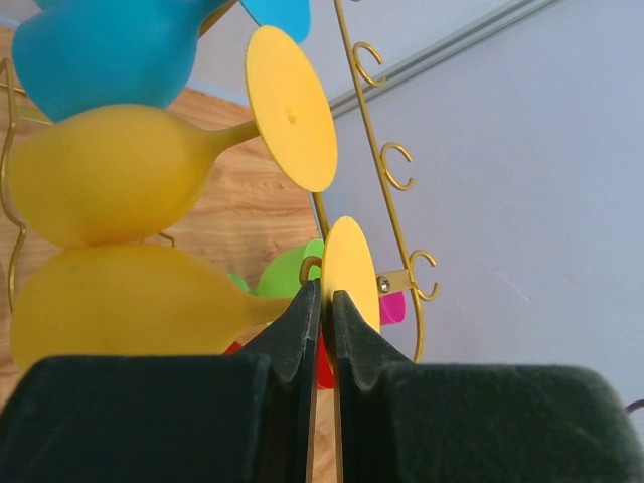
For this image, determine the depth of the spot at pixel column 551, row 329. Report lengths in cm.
It's 66.2 centimetres away.

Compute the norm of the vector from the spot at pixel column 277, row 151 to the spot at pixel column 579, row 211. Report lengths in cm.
Around 64.2 centimetres, point to point.

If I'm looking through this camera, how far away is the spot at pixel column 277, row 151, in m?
Approximately 0.150 metres.

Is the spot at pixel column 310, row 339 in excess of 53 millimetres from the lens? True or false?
True.

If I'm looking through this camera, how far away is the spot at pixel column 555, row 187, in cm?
About 64.4 centimetres.

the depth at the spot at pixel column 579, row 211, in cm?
It's about 63.0 centimetres away.

